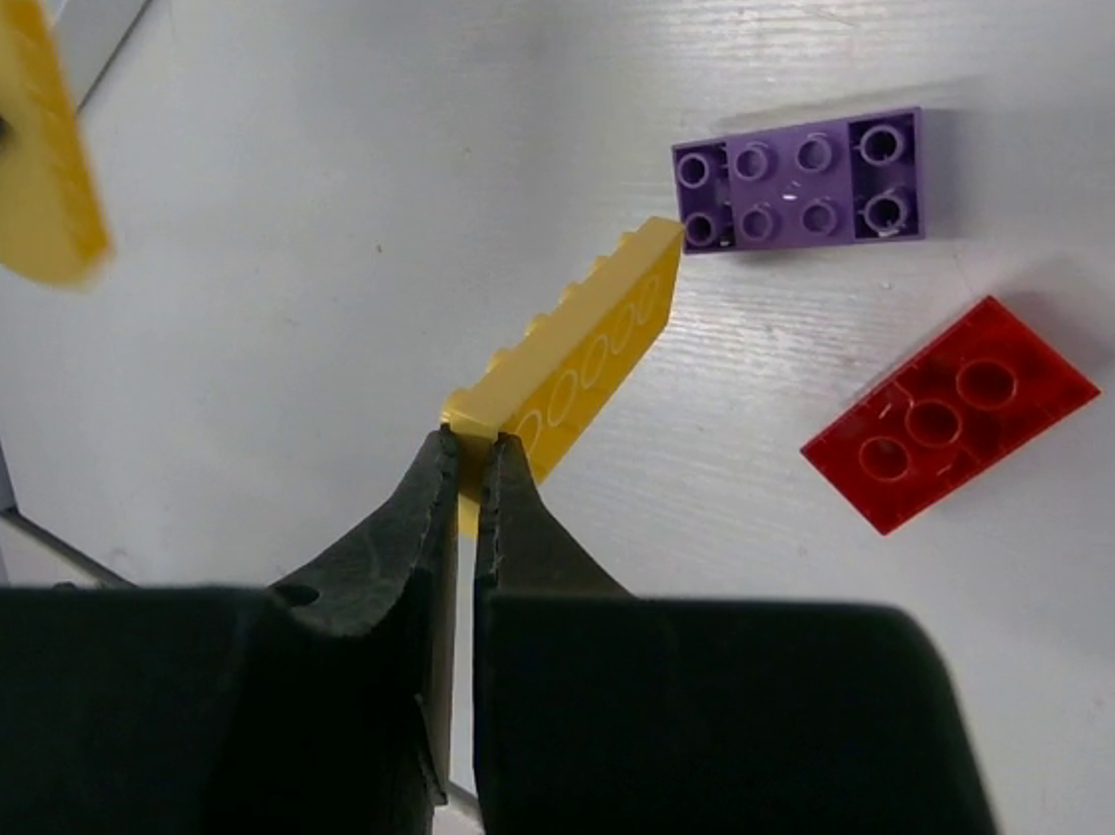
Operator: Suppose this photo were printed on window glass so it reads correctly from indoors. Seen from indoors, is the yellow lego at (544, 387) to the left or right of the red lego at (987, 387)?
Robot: left
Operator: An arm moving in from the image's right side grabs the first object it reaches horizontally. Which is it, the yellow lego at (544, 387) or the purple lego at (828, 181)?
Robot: the purple lego
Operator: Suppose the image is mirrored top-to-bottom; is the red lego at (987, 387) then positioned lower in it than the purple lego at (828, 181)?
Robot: no
